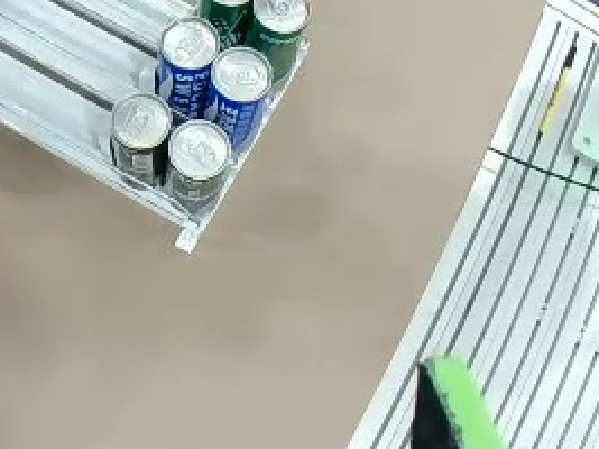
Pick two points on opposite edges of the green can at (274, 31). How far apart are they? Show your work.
Actual span ~ 4.7 cm
Opposite edges: (250, 25), (302, 38)
Span in the image = sqrt((302 - 250)**2 + (38 - 25)**2) = 54 px
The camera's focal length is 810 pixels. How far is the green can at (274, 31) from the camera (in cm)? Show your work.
Depth = focal length * actual span / span in the image = 810 * 4.7 / 54 = 70.5 cm
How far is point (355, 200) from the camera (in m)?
0.790
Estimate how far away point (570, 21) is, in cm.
106.1
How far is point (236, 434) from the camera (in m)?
0.697
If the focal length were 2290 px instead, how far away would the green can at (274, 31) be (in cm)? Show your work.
Depth = focal length * actual span / span in the image = 2290 * 4.7 / 54 = 199.3 cm
